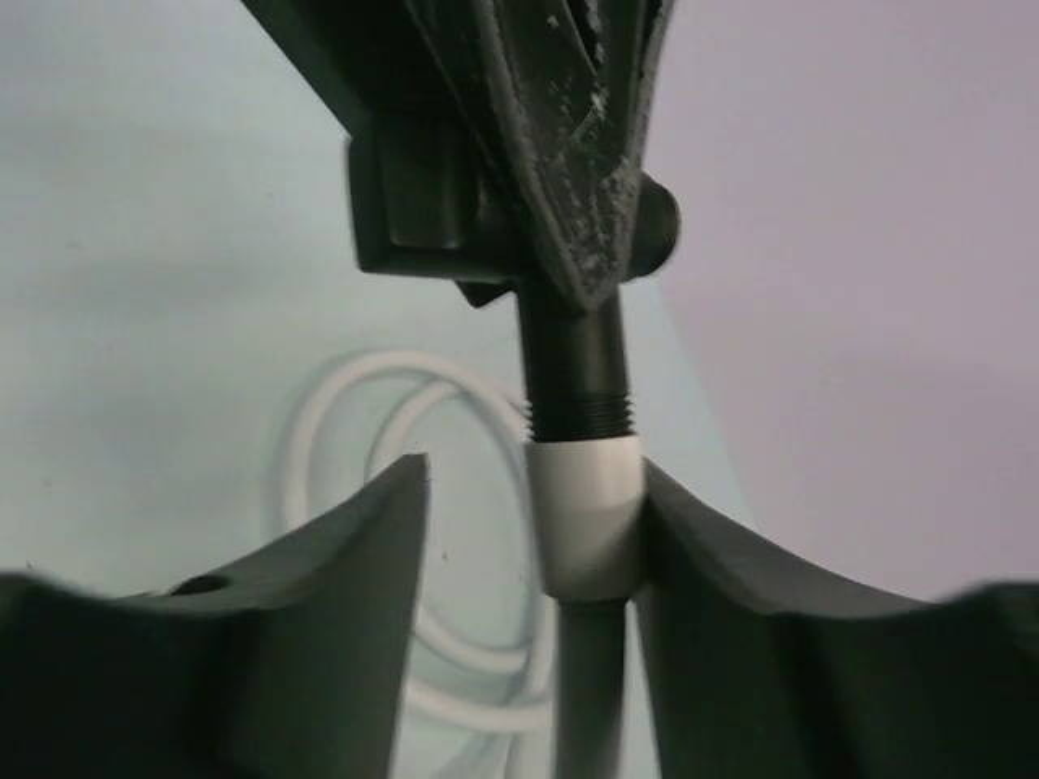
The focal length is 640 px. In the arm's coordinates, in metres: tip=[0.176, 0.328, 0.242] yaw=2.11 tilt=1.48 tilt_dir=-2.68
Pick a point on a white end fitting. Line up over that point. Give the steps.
White end fitting: pixel (586, 482)
Where the gripper would land: (200, 623)
Offset right in the image ~ -0.013 m, ignoring height (the point only appears right of the landing spot because of the viewpoint)
Offset up in the image ~ -0.019 m, ignoring height (the point only appears above the landing spot because of the viewpoint)
Image right, in the arm's axes = (cos(yaw), sin(yaw)) = (cos(2.11), sin(2.11)) = (-0.513, 0.858)
Image up, in the arm's axes = (-sin(yaw), cos(yaw)) = (-0.858, -0.513)
Move = offset right * image right + offset up * image up = -0.013 * (-0.513, 0.858) + (-0.019) * (-0.858, -0.513) = (0.023, -0.001) m
Goal = tip + move = (0.176, 0.328) + (0.023, -0.001) = (0.199, 0.327) m
Distance to move = sqrt(0.023**2 + (-0.001)**2) = 0.023 m
Lined up before the move (within 0.02 m)? 0.023 >= 0.02, so no
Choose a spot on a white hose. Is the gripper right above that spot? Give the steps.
White hose: pixel (528, 713)
Where the gripper would land: (200, 623)
Offset right in the image ~ 0.197 m
Offset up in the image ~ -0.025 m
Image right, in the arm's axes = (cos(yaw), sin(yaw)) = (cos(2.11), sin(2.11)) = (-0.513, 0.858)
Image up, in the arm's axes = (-sin(yaw), cos(yaw)) = (-0.858, -0.513)
Move = offset right * image right + offset up * image up = 0.197 * (-0.513, 0.858) + (-0.025) * (-0.858, -0.513) = (-0.080, 0.182) m
Goal = tip + move = (0.176, 0.328) + (-0.080, 0.182) = (0.096, 0.510) m
Distance to move = sqrt((-0.080)**2 + 0.182**2) = 0.199 m
Lined up (within 0.02 m)? 0.199 >= 0.02, so no
